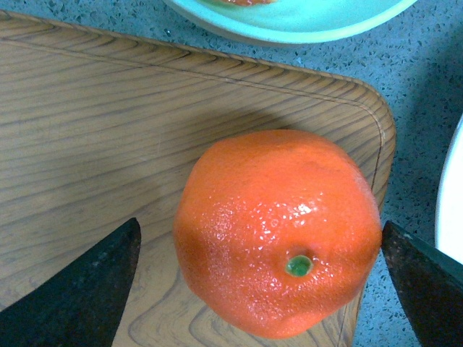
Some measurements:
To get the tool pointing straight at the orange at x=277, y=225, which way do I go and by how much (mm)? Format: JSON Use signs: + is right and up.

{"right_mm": 3, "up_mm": 15}

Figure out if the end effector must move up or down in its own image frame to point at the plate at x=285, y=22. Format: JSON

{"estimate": "up"}

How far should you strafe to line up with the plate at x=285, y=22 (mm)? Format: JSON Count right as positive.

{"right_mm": 12}

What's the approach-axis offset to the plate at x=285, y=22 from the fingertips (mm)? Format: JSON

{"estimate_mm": 53}

